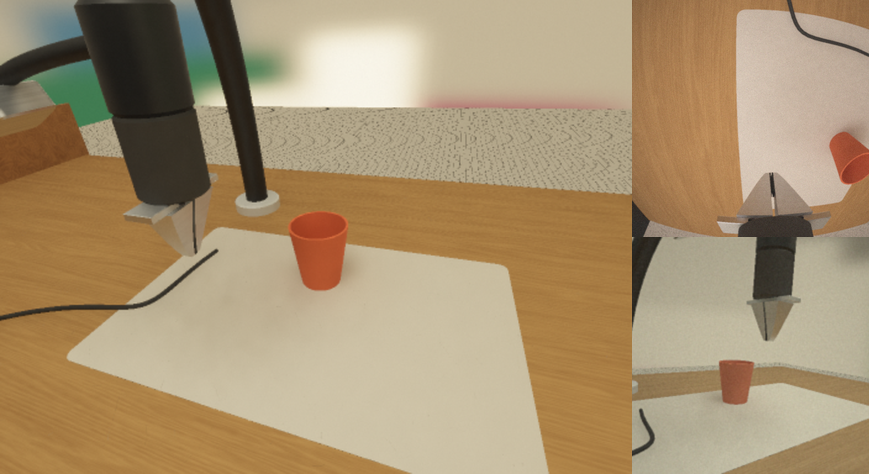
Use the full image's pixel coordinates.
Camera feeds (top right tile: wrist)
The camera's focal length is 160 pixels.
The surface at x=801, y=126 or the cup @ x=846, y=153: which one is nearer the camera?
The cup @ x=846, y=153.

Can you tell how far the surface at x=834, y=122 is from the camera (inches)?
Approx. 10.8 in.

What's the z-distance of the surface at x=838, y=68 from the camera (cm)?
Approx. 22.8 cm.

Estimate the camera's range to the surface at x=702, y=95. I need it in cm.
Approx. 26.6 cm.

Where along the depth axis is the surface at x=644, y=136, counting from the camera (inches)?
Approx. 12.5 in.

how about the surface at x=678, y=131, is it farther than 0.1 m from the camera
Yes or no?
Yes.

